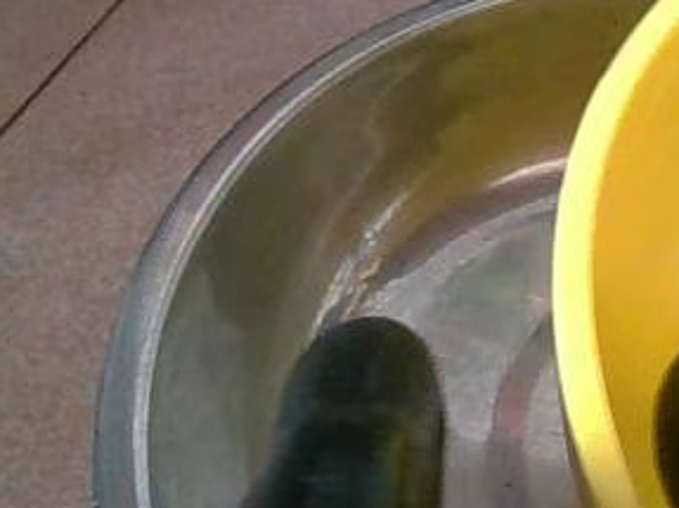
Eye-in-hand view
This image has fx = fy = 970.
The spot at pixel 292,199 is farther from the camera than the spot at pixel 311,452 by 8 cm.
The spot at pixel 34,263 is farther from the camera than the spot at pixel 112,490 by 5 cm.
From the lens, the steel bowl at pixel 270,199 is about 15 cm away.
